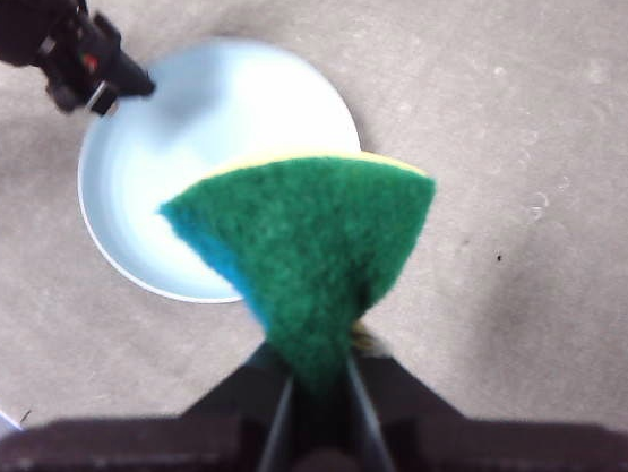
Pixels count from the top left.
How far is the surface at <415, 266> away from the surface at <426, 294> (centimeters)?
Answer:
2.1 centimeters.
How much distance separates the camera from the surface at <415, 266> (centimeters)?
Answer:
35.3 centimeters.
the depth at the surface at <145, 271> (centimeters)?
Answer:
36.3 centimeters.
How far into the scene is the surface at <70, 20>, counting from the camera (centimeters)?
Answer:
31.0 centimeters.
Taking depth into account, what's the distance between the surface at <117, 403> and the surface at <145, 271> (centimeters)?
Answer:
8.8 centimeters.
